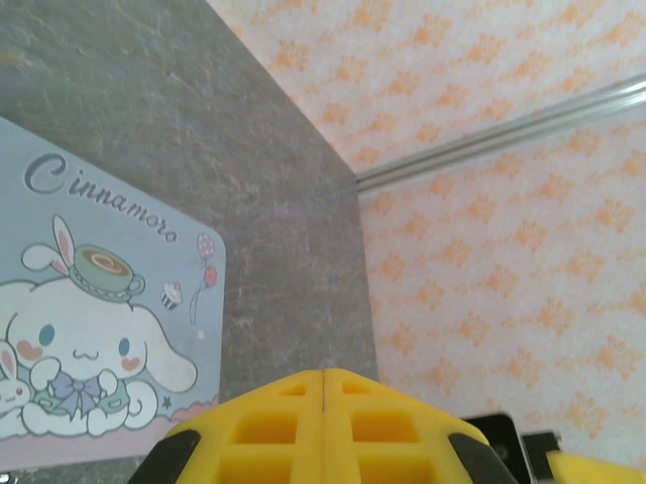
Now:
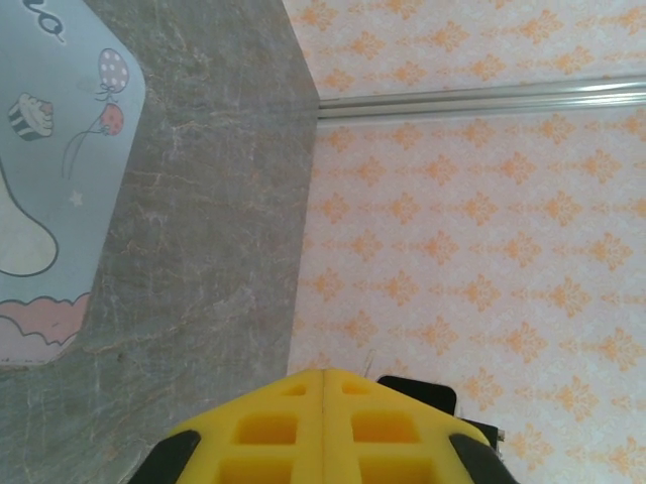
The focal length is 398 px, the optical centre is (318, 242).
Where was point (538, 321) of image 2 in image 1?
[624, 332]
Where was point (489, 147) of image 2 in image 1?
[522, 176]
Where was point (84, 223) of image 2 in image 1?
[207, 349]
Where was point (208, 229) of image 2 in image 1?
[285, 319]
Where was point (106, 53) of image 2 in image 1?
[200, 237]
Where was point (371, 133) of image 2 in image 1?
[409, 191]
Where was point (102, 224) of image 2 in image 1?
[217, 346]
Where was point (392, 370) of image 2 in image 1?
[485, 411]
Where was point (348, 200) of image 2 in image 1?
[403, 256]
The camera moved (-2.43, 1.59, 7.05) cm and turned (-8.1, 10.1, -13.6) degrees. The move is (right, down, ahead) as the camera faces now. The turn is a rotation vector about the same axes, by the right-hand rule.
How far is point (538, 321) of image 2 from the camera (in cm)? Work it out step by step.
Same point in image 1: (624, 332)
Lens distortion: small
Without the rotation = (624, 332) rotated by (8.1, -10.1, 13.6) degrees = (500, 321)
Disparity in x = 500 - 538 = -38 px
Pixels from centre = 500 - 318 = 182 px
Depth = (focal length · move right - pixels from centre · move ahead) / disparity = (398 · (-2.43) - 182 · 7.05) / (-38) = (-967.14 - 1283.1) / (-38) = -2250.24 / (-38) = 59.2 cm
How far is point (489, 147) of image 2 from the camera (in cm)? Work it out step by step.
Same point in image 1: (522, 176)
Lens distortion: small
Without the rotation = (522, 176) rotated by (8.1, -10.1, 13.6) degrees = (460, 164)
Disparity in x = 460 - 489 = -29 px
Pixels from centre = 460 - 318 = 142 px
Depth = (focal length · move right - pixels from centre · move ahead) / disparity = (398 · (-2.43) - 142 · 7.05) / (-29) = (-967.14 - 1001.1) / (-29) = -1968.24 / (-29) = 67.9 cm
